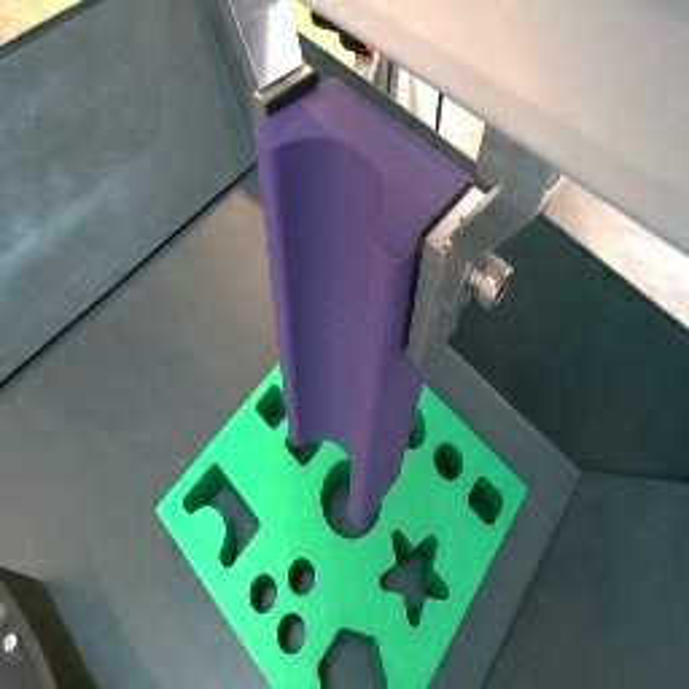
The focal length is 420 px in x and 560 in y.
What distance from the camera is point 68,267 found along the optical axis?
0.471 metres

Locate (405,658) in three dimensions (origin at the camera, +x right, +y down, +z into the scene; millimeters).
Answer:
(52, 178, 315)

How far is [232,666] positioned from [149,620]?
0.081 m

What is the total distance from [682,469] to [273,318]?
409 mm

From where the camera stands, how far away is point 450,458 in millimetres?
399

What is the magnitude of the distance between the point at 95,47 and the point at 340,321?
48.6 cm

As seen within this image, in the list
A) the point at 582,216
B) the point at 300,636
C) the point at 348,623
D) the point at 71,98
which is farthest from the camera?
the point at 582,216

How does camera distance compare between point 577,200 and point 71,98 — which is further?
point 577,200

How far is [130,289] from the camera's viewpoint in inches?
19.74

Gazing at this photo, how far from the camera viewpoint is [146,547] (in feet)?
1.278

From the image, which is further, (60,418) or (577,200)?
(577,200)

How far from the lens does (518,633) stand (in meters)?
0.359

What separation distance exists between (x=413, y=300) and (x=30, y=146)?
19.87 inches

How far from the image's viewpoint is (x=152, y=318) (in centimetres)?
48.7

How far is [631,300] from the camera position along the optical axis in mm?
339

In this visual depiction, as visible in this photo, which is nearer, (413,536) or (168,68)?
(413,536)

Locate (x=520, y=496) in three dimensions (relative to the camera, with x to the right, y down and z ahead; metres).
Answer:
(0.161, 0.100, 0.367)

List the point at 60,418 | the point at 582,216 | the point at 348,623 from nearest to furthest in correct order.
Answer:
the point at 348,623, the point at 60,418, the point at 582,216

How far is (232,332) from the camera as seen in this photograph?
18.98 inches

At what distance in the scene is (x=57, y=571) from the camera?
1.246 feet

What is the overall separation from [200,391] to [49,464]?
155mm

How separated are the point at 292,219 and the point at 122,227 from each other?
431 mm

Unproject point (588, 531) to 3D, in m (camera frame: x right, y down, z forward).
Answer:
(0.231, 0.129, 0.383)
